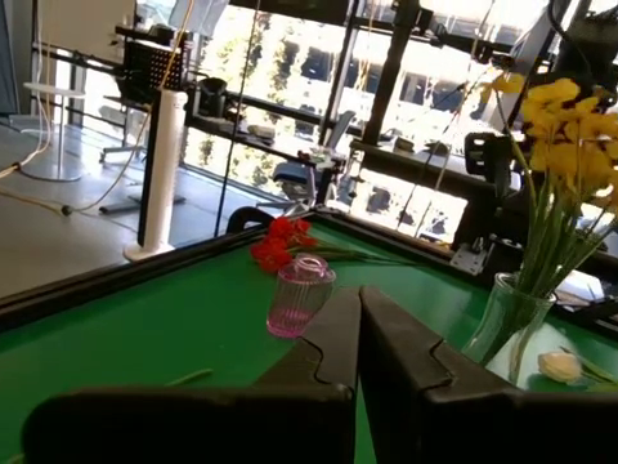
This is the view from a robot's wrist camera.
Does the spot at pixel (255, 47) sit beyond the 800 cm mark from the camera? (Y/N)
N.
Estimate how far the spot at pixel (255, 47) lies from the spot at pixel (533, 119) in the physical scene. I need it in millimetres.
Straight line: 3704 mm.
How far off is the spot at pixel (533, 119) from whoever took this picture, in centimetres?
31.3 cm.
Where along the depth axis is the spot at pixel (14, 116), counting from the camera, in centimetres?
Around 401.8 cm.
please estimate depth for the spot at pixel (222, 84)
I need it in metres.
Depth: 2.706 m.
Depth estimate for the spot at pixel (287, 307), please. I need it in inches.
Approximately 16.8 in.
